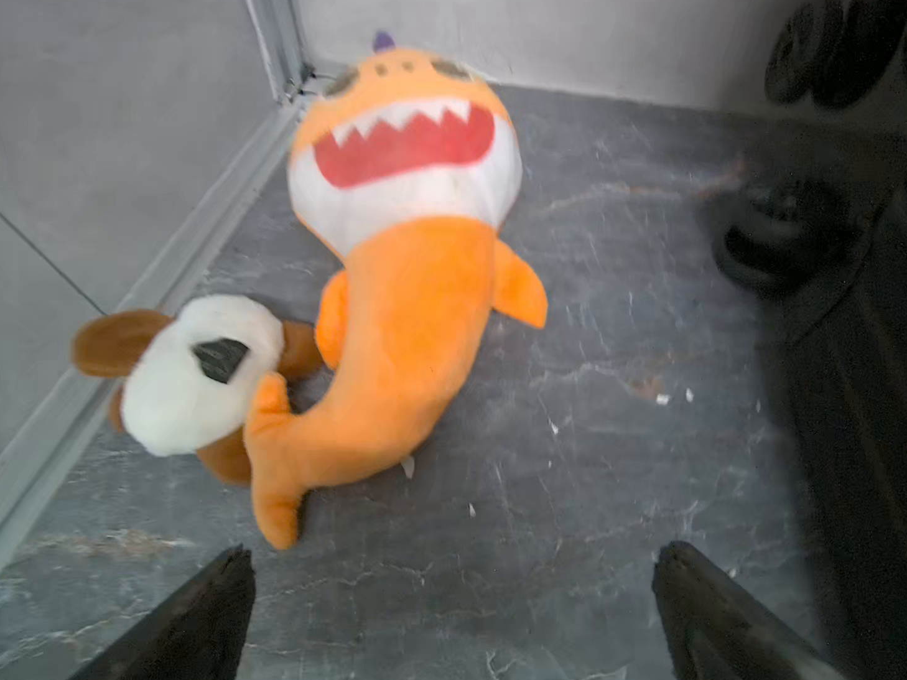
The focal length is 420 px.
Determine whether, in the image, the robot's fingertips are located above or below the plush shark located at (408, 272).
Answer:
The robot's fingertips appear below the plush shark located at (408, 272) in the image.
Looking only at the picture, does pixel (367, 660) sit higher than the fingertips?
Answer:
No.
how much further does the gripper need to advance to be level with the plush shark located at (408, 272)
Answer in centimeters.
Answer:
9.7 cm in the pointing direction.
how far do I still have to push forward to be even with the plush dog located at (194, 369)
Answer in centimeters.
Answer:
8.7 cm.
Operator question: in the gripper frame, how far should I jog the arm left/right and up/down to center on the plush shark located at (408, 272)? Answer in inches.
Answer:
You'd move 0.7 in to the left and 1.4 in up.
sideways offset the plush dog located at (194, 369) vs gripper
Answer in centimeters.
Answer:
It's 10.7 cm to the left.
